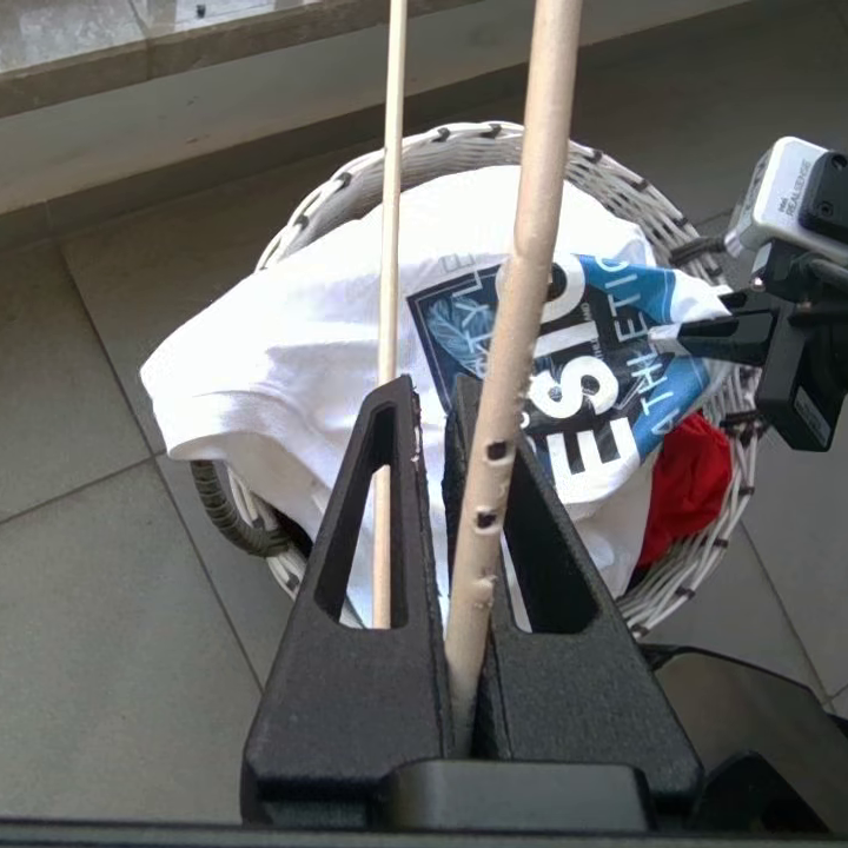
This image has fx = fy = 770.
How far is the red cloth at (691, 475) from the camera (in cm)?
50.6
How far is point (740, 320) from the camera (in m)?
0.372
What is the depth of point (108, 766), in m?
0.685
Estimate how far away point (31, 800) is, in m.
0.662
